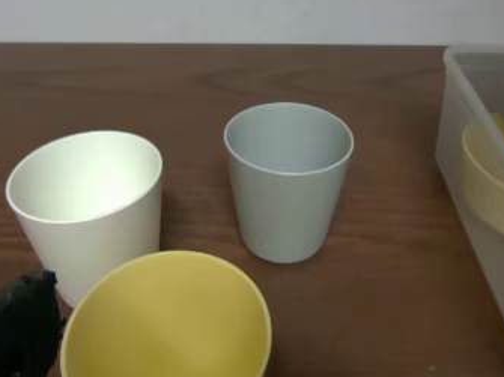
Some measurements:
To set a cup at the far left of the pair in the image, next to which object should it go, the yellow cup @ (167, 328) or the white cup @ (288, 140)?
the yellow cup
Could the gripper sweep through the whole right half of the photo and hit the yellow cup @ (167, 328)?
no
